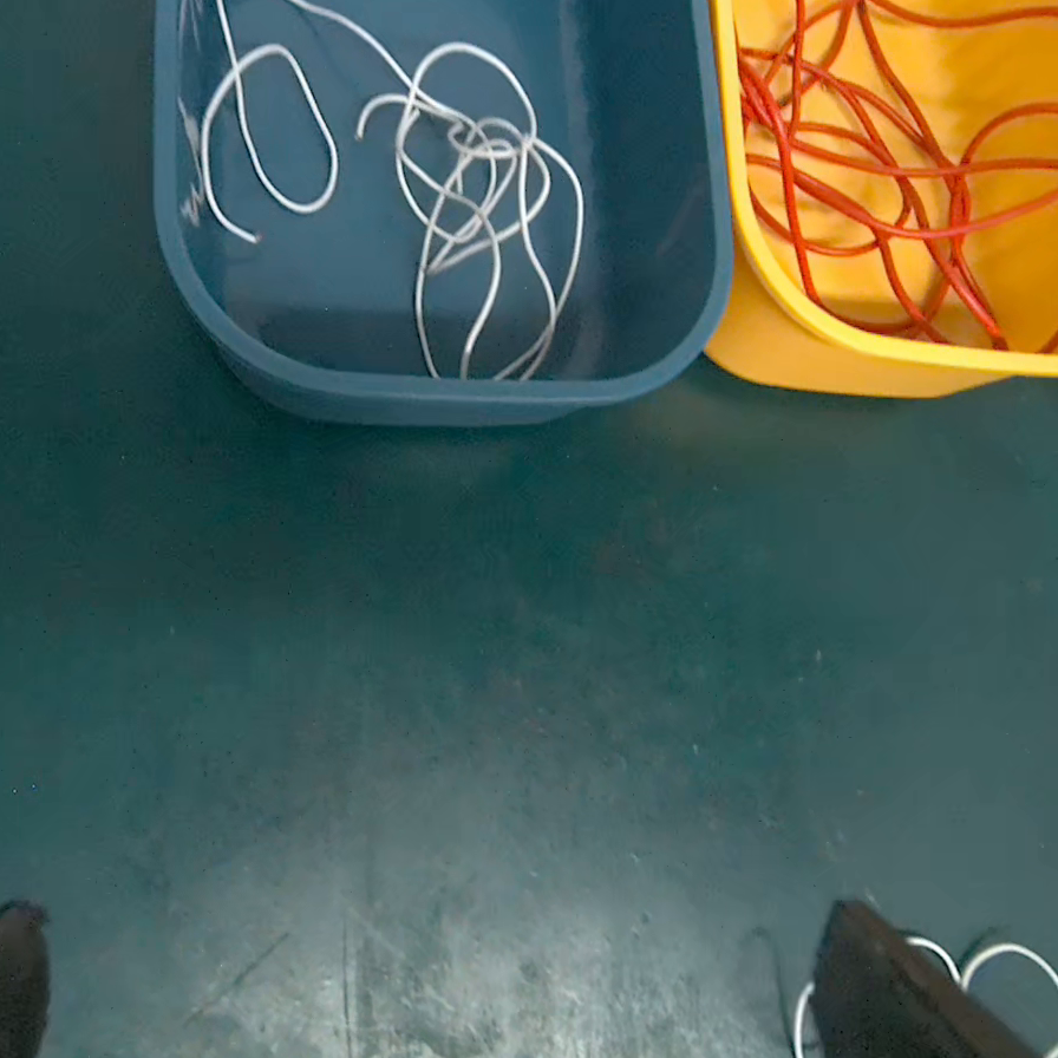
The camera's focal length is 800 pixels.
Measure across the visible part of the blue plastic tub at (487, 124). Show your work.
Real size: about 16.5 cm
Opposite edges: (155, 124), (719, 124)
Size in pixels = 719 - 155 = 564 px
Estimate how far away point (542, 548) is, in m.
0.277
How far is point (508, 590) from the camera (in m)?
0.271
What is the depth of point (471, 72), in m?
0.301
